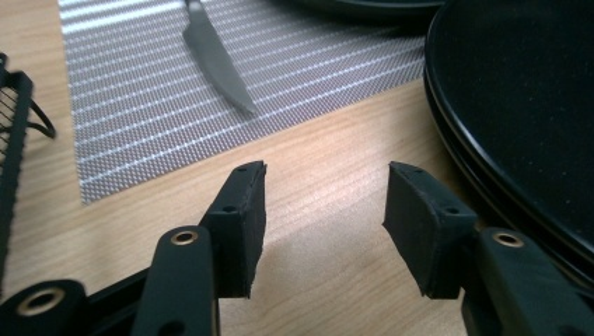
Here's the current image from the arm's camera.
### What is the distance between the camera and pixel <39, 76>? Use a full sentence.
From the viewpoint of this photo, pixel <39, 76> is 7.0 inches away.

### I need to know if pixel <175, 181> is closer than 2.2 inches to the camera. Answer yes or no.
no

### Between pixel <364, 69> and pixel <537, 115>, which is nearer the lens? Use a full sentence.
Comparing pixel <537, 115> with pixel <364, 69>, the nearer to the camera is pixel <537, 115>.

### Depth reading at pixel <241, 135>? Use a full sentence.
Pixel <241, 135> is at a depth of 5.9 inches.

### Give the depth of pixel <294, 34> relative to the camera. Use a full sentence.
Pixel <294, 34> has a depth from the camera of 8.1 inches.

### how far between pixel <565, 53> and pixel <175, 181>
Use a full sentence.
From pixel <565, 53> to pixel <175, 181> it is 8.1 inches.

